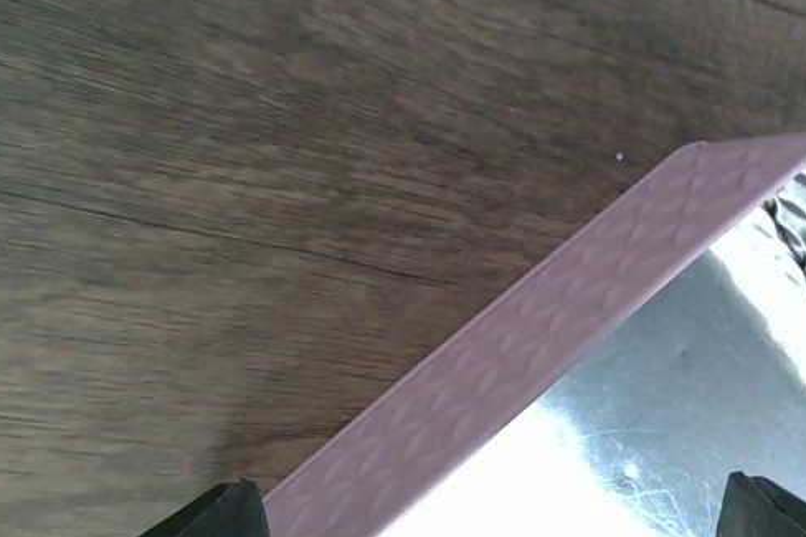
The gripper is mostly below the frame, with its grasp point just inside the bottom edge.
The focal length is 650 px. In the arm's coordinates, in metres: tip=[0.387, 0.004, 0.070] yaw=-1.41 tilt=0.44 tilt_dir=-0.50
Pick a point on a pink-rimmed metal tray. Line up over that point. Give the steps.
Pink-rimmed metal tray: pixel (768, 314)
Where the gripper would land: (424, 410)
Offset right in the image ≈ 0.091 m
Offset up in the image ≈ 0.019 m
Image right, in the arm's axes = (cos(yaw), sin(yaw)) = (cos(-1.41), sin(-1.41)) = (0.160, -0.987)
Image up, in the arm's axes = (-sin(yaw), cos(yaw)) = (0.987, 0.160)
Move = offset right * image right + offset up * image up = 0.091 * (0.160, -0.987) + 0.019 * (0.987, 0.160) = (0.033, -0.087) m
New position = tip + move = (0.387, 0.004) + (0.033, -0.087) = (0.420, -0.083) m
Distance to move = sqrt(0.033^2 + (-0.087)^2) = 0.093 m
Lined up already (within 0.02 m)? 0.093 >= 0.02, so no
